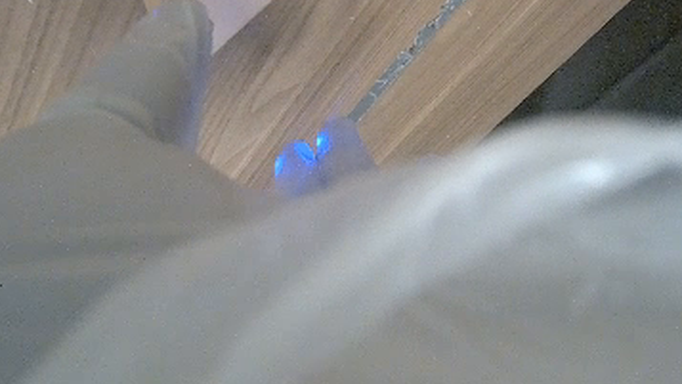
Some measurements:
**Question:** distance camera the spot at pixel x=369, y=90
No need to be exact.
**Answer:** 0.35 m.

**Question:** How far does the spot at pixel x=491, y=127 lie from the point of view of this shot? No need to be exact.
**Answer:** 0.54 m.

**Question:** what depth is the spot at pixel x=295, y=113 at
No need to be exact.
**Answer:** 0.32 m.

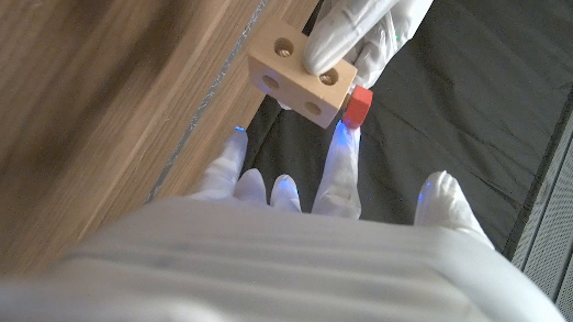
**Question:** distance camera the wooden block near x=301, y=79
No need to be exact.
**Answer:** 0.14 m.

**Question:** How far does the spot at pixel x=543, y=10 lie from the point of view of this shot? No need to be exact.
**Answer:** 0.72 m.

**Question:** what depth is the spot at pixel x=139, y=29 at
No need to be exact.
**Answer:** 0.23 m.

